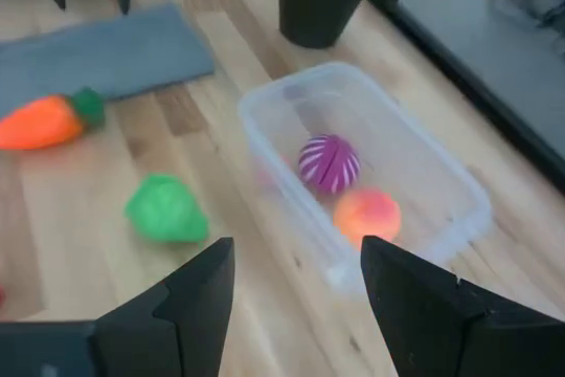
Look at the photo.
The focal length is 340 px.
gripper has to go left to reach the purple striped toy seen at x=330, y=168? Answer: no
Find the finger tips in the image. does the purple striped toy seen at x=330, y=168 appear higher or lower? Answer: higher
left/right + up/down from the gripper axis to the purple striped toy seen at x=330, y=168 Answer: 0.043 meters to the right, 0.030 meters down
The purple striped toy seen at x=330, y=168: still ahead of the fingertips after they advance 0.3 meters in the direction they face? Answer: no
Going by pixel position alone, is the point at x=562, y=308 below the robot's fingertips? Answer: yes
